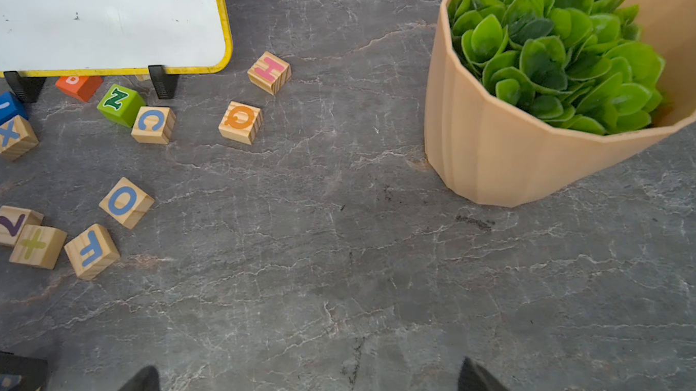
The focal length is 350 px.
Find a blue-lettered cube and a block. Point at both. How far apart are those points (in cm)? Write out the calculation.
Blue-lettered cube: at (3, 106), depth ≈ 34.0 cm
Block: at (126, 203), depth ≈ 28.7 cm
Gap across the image ≈ 17.3 cm
Depth gap = 34.0 - 28.7 = 5.3 cm
Straight-line distance = √(gap across the image² + depth gap²) = √(17.3² + 5.3²) = 18.1 cm
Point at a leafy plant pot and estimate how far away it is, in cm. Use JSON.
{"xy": [502, 158], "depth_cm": 19.6}
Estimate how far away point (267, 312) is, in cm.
25.6
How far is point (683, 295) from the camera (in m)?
0.237
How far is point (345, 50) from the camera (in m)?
0.347
